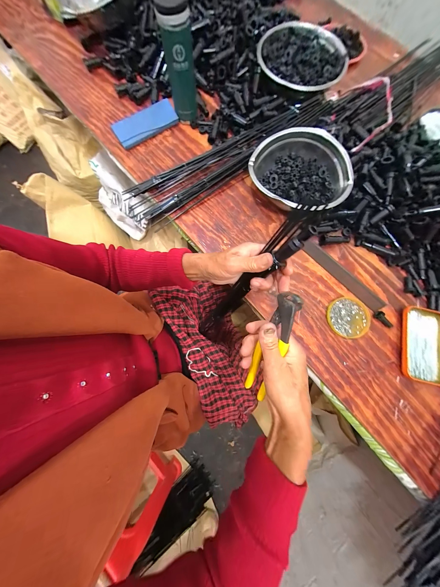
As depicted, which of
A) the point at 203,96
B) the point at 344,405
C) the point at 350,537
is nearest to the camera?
the point at 344,405

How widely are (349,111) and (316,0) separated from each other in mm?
398

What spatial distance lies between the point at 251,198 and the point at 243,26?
45.3cm

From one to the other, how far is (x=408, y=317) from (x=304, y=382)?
1.139 ft

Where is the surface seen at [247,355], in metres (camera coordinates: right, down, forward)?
(0.038, 0.086, 0.260)

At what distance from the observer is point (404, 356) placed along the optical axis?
1.250ft

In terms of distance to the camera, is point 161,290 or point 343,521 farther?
point 343,521

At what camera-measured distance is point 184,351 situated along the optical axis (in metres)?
0.490

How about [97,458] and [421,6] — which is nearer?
[97,458]

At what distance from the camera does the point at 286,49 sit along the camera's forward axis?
1.537ft

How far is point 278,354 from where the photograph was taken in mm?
230

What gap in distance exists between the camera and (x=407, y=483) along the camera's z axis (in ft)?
1.194

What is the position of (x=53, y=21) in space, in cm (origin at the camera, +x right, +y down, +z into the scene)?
(-54.7, -89.5, 61.5)

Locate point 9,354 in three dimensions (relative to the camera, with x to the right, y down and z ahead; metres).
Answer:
(-0.153, 0.044, 0.136)

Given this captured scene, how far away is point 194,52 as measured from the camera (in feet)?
1.608

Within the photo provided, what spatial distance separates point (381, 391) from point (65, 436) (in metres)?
0.503

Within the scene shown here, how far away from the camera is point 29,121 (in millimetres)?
928

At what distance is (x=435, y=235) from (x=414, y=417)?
1.221 feet

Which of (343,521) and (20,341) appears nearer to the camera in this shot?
(20,341)

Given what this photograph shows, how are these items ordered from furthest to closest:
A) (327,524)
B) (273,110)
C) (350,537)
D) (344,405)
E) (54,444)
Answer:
(327,524)
(350,537)
(273,110)
(344,405)
(54,444)

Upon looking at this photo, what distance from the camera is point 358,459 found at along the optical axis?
77.3 cm

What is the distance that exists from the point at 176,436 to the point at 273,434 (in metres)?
0.250

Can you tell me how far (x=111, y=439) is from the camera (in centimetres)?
15.8
